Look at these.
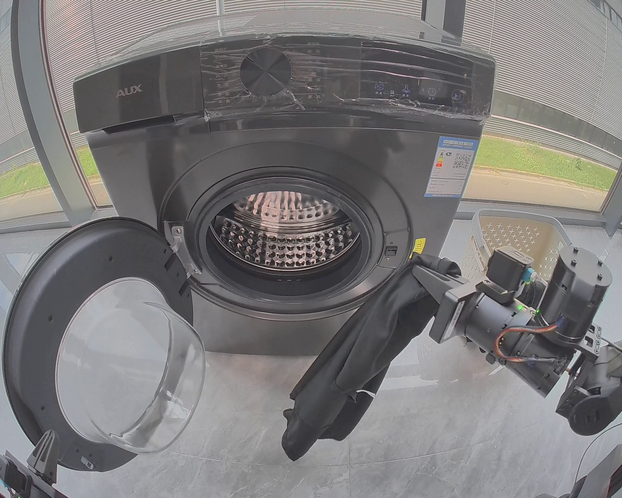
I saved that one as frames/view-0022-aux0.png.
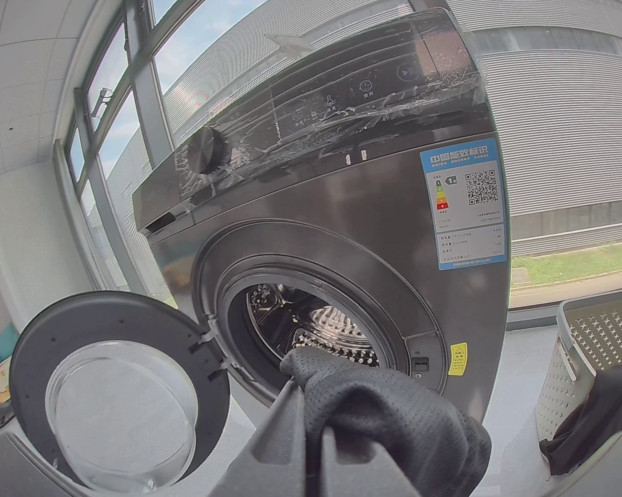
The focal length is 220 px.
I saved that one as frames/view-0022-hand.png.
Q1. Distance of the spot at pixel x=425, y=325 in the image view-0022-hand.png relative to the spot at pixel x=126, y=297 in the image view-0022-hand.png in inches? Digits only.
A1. 17.8

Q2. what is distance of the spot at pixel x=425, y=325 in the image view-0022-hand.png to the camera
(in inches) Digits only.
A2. 8.7

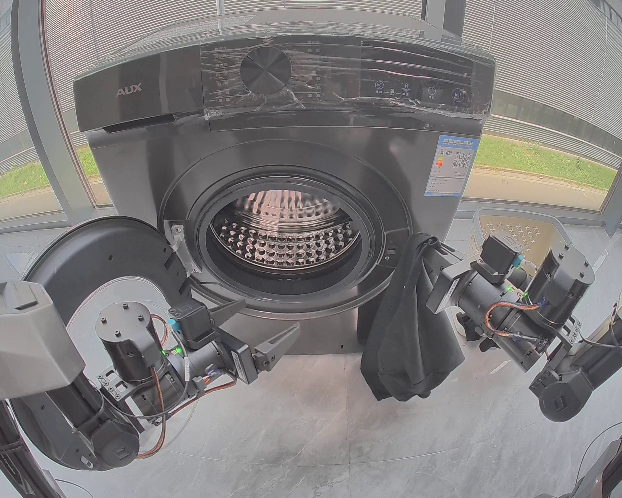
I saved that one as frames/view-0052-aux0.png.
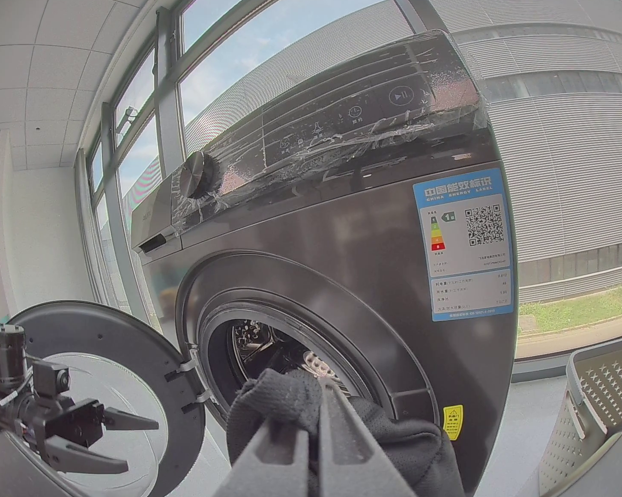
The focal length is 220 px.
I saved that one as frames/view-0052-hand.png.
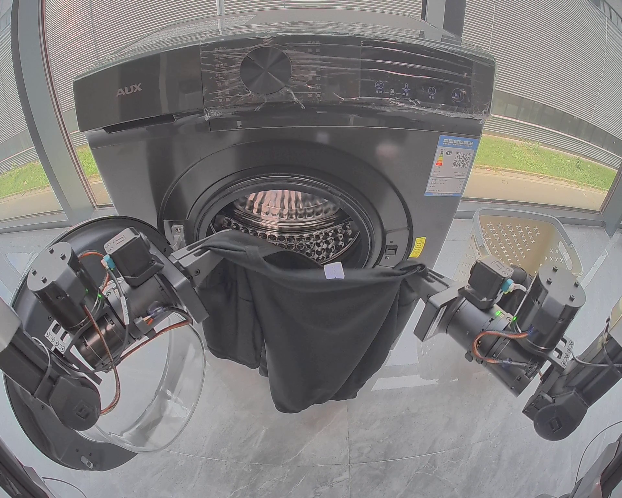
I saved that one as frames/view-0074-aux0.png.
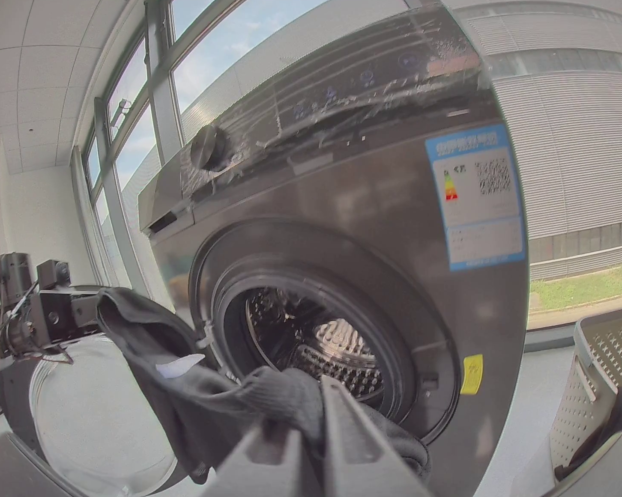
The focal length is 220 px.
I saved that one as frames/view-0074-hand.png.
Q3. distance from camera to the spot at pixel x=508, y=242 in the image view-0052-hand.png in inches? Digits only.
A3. 5.0

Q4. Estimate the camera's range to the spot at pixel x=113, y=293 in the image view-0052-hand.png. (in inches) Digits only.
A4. 91.6

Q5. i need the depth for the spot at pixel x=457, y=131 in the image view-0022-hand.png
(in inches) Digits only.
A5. 5.9

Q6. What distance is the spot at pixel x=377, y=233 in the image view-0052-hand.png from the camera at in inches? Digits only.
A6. 6.8

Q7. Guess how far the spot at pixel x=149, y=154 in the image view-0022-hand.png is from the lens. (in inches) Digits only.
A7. 42.6

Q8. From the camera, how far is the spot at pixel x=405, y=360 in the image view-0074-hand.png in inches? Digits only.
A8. 8.6

